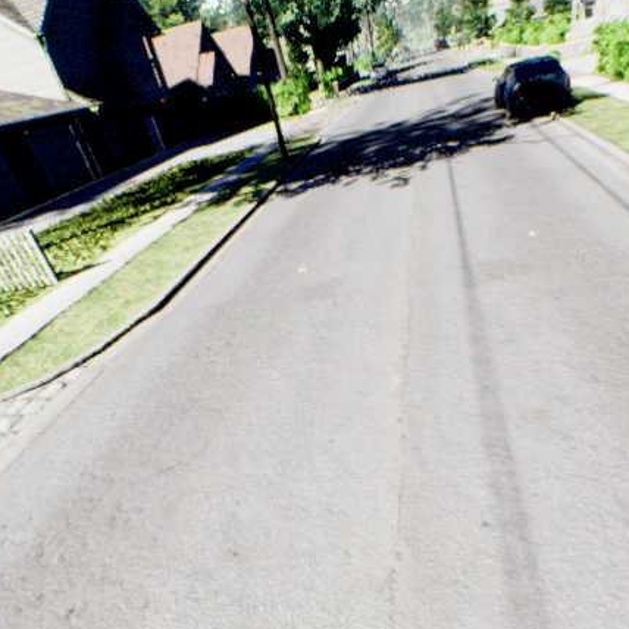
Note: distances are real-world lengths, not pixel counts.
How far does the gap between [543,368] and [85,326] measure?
7.18 metres

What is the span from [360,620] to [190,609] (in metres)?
1.23

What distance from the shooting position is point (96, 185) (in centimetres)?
2595

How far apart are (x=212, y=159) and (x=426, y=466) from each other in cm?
2368

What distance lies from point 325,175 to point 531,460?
13.1 metres

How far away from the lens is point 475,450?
3864 mm

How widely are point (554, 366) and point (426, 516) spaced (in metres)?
2.21

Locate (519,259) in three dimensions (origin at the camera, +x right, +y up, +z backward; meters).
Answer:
(3.09, 0.80, -6.97)

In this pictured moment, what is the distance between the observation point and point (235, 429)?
4.91 metres

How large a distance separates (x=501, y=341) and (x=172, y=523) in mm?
3845

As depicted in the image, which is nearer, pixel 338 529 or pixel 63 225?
pixel 338 529

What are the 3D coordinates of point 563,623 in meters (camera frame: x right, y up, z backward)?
(1.47, -1.82, -2.53)

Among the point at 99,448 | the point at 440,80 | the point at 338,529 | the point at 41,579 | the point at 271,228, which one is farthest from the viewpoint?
the point at 440,80

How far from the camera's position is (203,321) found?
757cm

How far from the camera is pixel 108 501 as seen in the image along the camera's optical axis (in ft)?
14.4

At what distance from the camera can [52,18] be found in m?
26.6

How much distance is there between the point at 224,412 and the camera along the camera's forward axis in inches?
206

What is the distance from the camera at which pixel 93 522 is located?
4197mm

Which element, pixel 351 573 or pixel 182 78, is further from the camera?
pixel 182 78

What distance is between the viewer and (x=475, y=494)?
3479 millimetres

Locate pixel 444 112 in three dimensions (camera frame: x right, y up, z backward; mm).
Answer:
(5939, 8977, -21787)

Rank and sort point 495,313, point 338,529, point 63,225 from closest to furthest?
point 338,529, point 495,313, point 63,225

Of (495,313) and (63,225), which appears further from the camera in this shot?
(63,225)
